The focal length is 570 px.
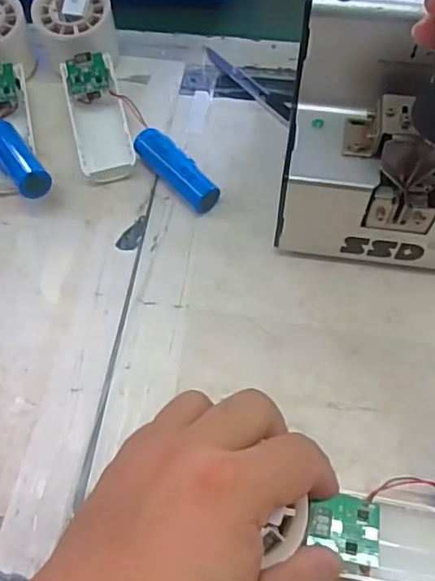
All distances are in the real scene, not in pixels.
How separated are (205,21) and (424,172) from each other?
325 millimetres

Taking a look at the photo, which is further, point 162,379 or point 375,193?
point 162,379

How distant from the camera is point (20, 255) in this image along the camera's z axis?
1.245ft

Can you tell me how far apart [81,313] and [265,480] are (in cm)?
17.5

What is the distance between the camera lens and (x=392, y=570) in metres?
0.283

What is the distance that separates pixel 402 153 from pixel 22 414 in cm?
25.5

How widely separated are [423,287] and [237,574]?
0.725 ft

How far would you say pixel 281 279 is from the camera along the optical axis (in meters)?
0.366

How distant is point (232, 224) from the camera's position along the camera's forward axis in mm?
387

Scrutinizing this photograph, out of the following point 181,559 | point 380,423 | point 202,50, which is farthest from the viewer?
point 202,50

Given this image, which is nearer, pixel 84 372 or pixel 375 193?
pixel 375 193

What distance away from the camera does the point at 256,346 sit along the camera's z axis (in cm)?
34.6

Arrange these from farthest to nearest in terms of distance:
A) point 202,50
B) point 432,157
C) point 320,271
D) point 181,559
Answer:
point 202,50, point 320,271, point 432,157, point 181,559

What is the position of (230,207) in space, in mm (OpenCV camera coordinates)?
(9, -57, 392)

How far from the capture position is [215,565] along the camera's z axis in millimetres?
204

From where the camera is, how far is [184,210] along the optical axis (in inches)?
15.43

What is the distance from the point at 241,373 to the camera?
33.8cm

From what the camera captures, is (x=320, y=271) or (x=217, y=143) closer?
(x=320, y=271)

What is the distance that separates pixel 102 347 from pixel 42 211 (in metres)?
0.113

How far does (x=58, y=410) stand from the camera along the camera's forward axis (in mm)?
332

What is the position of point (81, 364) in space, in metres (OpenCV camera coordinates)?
(-0.081, 0.044, 0.343)

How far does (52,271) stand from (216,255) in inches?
4.24

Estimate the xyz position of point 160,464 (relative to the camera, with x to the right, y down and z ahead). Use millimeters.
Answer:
(-23, 69, 233)
